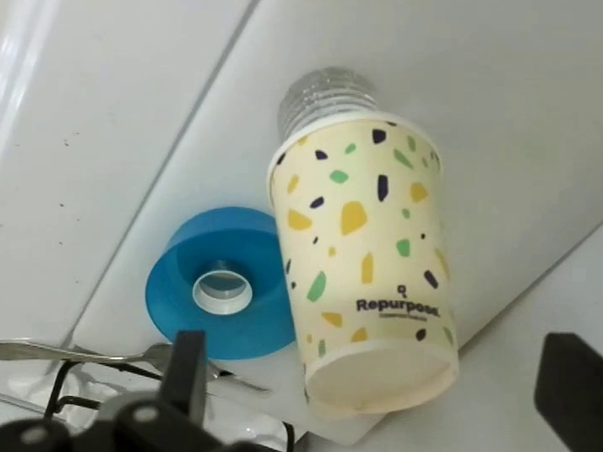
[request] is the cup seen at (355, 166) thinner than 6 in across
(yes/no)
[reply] Yes.
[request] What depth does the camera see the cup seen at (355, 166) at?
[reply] Close to 0.267 m.
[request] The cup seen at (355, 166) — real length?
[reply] 0.133 m, roughly.
